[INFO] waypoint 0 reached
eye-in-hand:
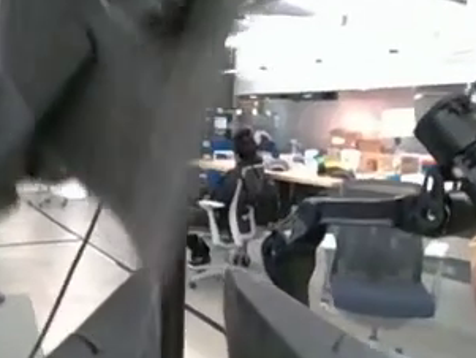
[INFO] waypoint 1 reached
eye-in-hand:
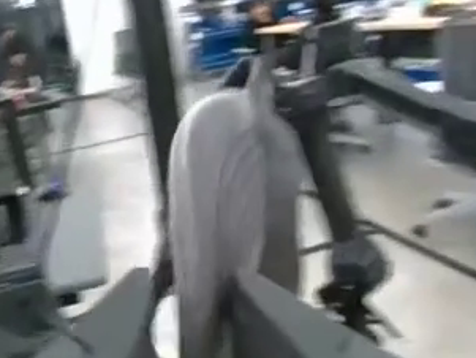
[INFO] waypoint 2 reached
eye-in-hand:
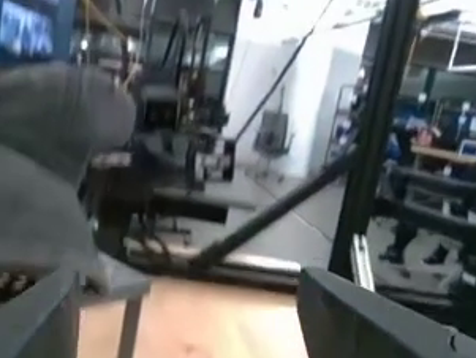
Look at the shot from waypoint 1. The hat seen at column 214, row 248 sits 4 in from the camera.
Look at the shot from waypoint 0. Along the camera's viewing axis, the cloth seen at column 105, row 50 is 7 in out.
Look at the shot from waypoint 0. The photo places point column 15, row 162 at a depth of 7 in.
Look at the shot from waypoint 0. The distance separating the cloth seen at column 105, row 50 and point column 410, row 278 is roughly 137 in.
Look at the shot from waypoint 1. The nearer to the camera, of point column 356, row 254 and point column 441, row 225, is point column 356, row 254.
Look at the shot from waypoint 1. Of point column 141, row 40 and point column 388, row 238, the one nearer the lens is point column 141, row 40.
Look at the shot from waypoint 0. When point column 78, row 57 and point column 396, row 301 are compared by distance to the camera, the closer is point column 78, row 57.
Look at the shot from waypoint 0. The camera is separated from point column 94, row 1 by 7 in.
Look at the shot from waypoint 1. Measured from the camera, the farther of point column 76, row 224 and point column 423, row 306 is point column 423, row 306.
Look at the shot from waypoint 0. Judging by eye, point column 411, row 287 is 130 in from the camera.
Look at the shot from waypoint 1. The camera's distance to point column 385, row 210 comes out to 147 in.
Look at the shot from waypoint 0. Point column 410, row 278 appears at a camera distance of 134 in.
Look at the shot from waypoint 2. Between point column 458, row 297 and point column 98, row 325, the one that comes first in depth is point column 98, row 325.
